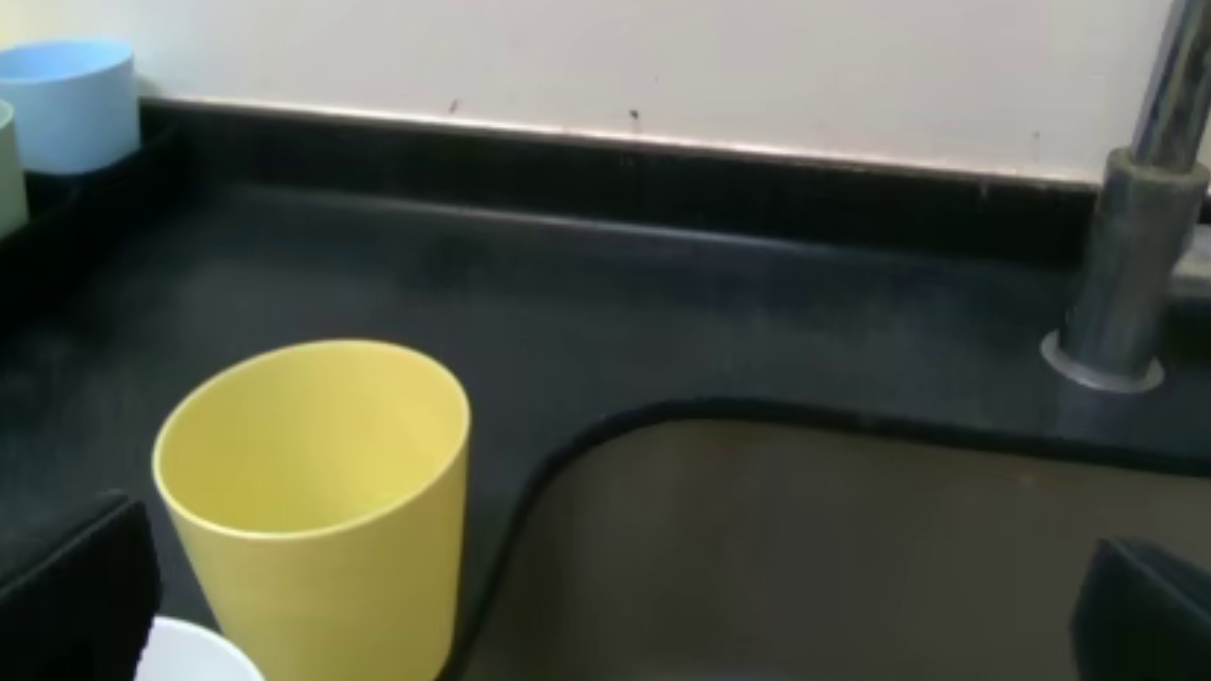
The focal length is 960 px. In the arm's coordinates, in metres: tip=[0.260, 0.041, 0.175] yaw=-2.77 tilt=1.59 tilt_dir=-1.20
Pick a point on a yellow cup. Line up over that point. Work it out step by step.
Yellow cup: at (312, 443)
Spot straight below the gripper: below the image
Gap right in the image: about -0.093 m
Gap up in the image: about 0.142 m
Image right, in the arm's axes = (cos(yaw), sin(yaw)) = (cos(-2.77), sin(-2.77)) = (-0.932, -0.363)
Image up, in the arm's axes = (-sin(yaw), cos(yaw)) = (0.363, -0.932)
Move = gap right * image right + gap up * image up = -0.093 * (-0.932, -0.363) + 0.142 * (0.363, -0.932) = (0.138, -0.099) m
Goal = tip + move = (0.260, 0.041) + (0.138, -0.099) = (0.398, -0.058) m
Length of the move = sqrt(0.138^2 + (-0.099)^2) = 0.170 m
Lined up before the move (within 0.02 m)? 0.170 >= 0.02, so no
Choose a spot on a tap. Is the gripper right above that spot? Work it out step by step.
Tap: at (1160, 257)
Spot straight below the gripper: below the image
Gap right in the image: about 0.211 m
Gap up in the image: about 0.264 m
Image right, in the arm's axes = (cos(yaw), sin(yaw)) = (cos(-2.77), sin(-2.77)) = (-0.932, -0.363)
Image up, in the arm's axes = (-sin(yaw), cos(yaw)) = (0.363, -0.932)
Move = gap right * image right + gap up * image up = 0.211 * (-0.932, -0.363) + 0.264 * (0.363, -0.932) = (-0.101, -0.323) m
Goal = tip + move = (0.260, 0.041) + (-0.101, -0.323) = (0.159, -0.282) m
Length of the move = sqrt((-0.101)^2 + (-0.323)^2) = 0.338 m
Lined up (within 0.02 m)? 0.338 >= 0.02, so no
